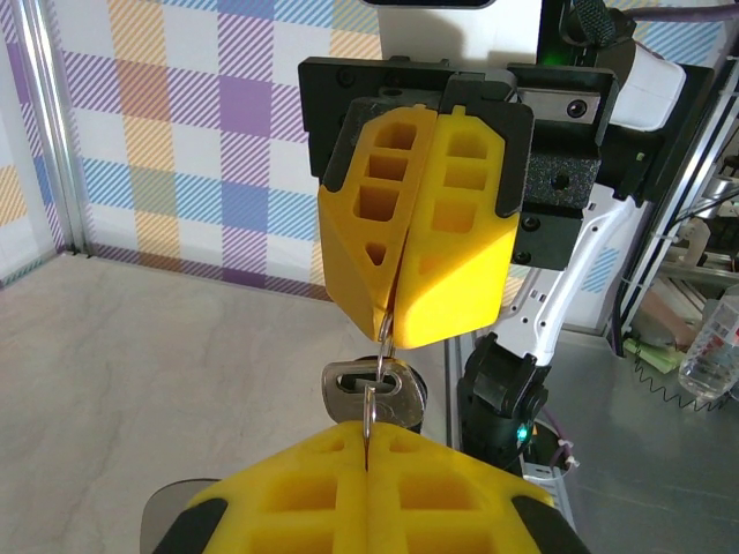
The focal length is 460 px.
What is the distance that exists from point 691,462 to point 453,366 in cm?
32.9

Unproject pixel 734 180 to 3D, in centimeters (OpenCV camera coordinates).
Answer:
(54.7, -14.4, 66.0)

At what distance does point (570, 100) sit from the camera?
0.468ft

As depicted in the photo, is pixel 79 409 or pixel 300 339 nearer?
pixel 79 409

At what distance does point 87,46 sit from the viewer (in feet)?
2.395

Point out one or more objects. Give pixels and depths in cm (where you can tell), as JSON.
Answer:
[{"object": "silver key", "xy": [405, 398], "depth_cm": 10.9}, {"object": "keyring", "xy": [368, 406]}]

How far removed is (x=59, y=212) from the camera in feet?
2.777

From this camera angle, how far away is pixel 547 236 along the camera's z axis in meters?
0.162

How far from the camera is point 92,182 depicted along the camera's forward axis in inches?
33.33

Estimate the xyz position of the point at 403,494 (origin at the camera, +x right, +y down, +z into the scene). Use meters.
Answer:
(0.006, 0.034, 0.070)

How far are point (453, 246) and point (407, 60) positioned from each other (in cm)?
8.7

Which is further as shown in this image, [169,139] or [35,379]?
[169,139]

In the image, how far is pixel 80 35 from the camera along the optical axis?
2.369 ft

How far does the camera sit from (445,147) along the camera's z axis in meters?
0.119

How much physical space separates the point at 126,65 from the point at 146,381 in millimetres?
518

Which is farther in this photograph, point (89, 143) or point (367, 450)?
point (89, 143)

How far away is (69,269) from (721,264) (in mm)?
1490

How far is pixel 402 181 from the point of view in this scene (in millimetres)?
113
